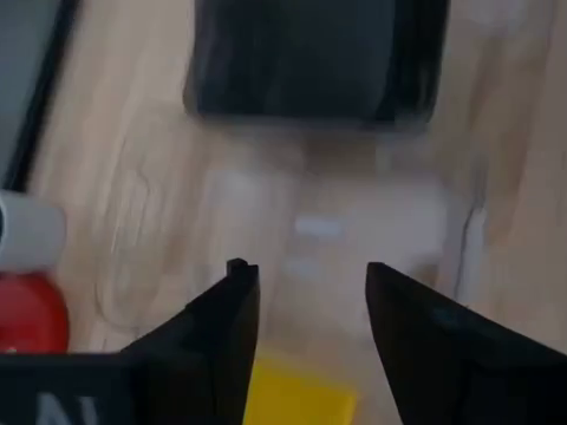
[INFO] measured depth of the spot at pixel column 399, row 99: 25 cm
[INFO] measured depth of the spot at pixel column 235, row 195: 40 cm
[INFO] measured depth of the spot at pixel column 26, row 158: 51 cm
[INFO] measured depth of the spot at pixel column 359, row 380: 34 cm
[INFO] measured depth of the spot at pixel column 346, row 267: 35 cm
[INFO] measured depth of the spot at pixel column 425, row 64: 25 cm
